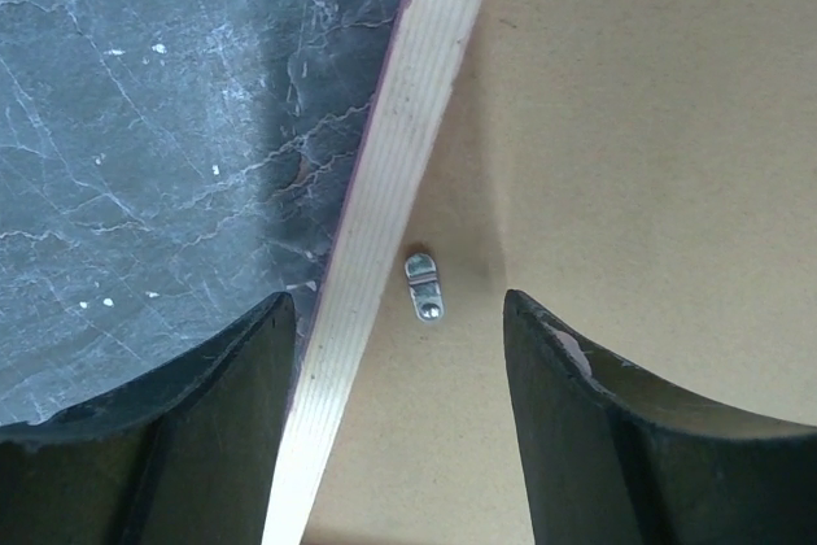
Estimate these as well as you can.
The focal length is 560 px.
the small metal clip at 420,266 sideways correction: Right by 0.7cm.
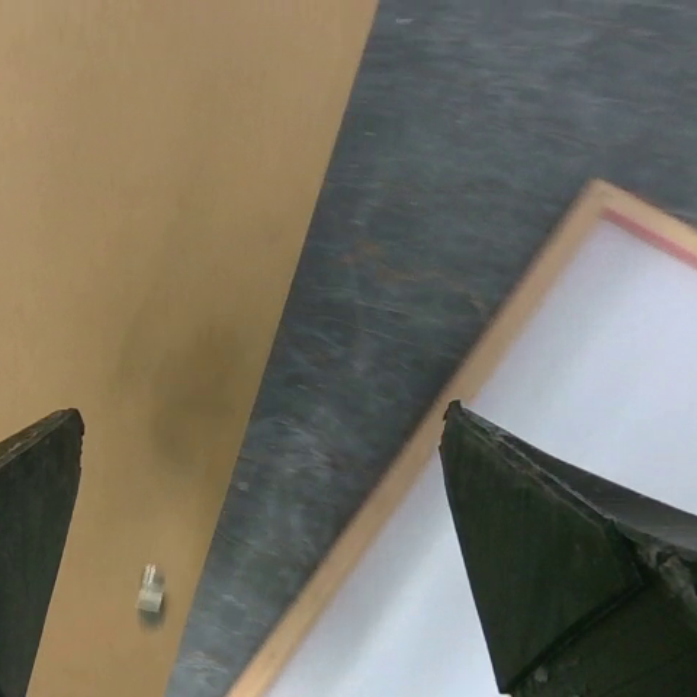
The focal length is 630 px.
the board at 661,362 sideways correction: Right by 24.0cm.
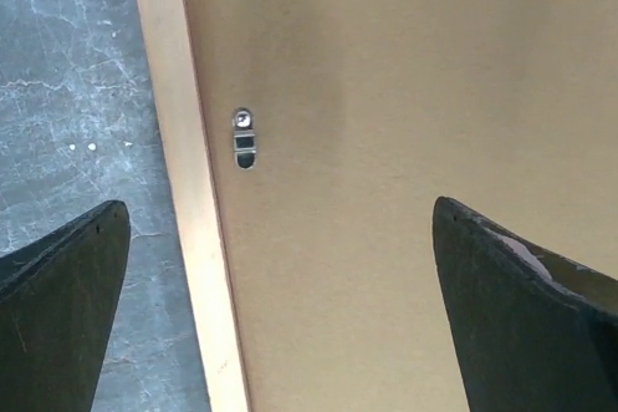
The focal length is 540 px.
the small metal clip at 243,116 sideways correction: Left by 1.4cm.
